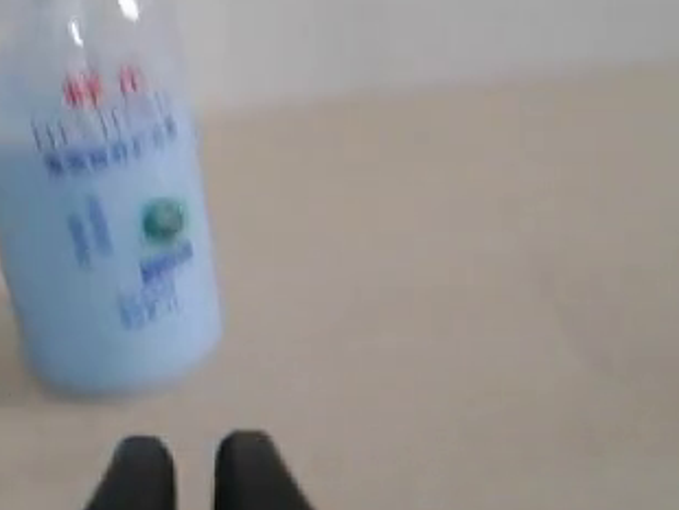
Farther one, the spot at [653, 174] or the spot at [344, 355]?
the spot at [653, 174]

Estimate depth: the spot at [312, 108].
694 millimetres

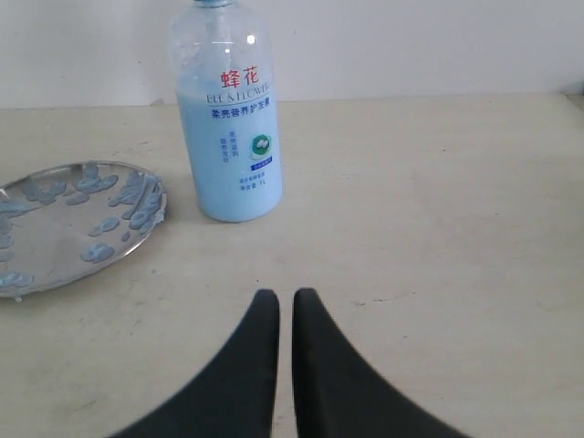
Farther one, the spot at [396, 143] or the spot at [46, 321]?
the spot at [396, 143]

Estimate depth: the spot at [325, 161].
530 millimetres

